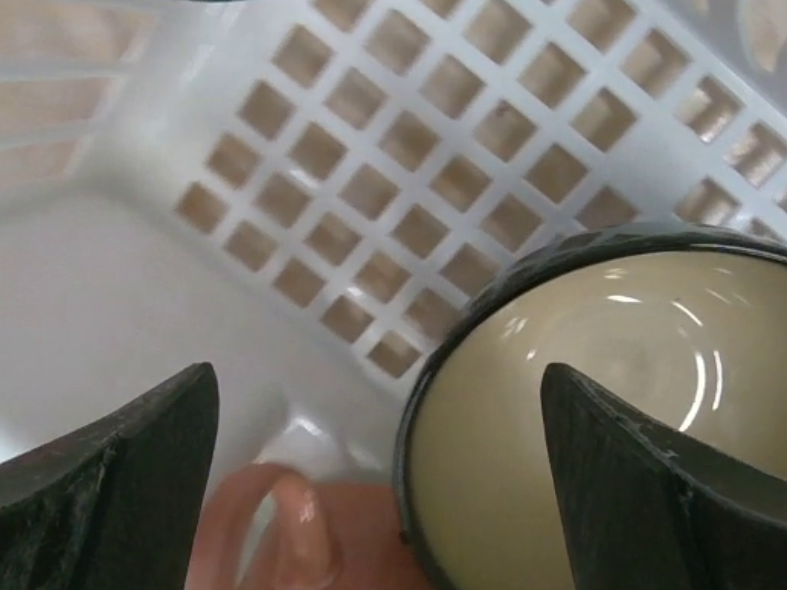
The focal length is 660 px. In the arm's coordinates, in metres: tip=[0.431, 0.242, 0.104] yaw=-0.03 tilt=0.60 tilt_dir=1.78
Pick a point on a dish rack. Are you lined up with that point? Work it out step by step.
Dish rack: at (102, 182)
Going straight down, the gripper lands at: (417, 289)
Error right in the image ≈ -0.095 m
Error up in the image ≈ 0.034 m
Image right, in the arm's axes = (cos(yaw), sin(yaw)) = (cos(-0.03), sin(-0.03)) = (1.000, -0.030)
Image up, in the arm's axes = (-sin(yaw), cos(yaw)) = (0.030, 1.000)
Move = error right · image right + error up · image up = -0.095 · (1.000, -0.030) + 0.034 · (0.030, 1.000) = (-0.094, 0.037) m
New position = tip + move = (0.431, 0.242) + (-0.094, 0.037) = (0.337, 0.279) m
Length of the move = √((-0.094)² + 0.037²) = 0.101 m
Lined up (within 0.02 m)? 0.101 ≥ 0.02, so no
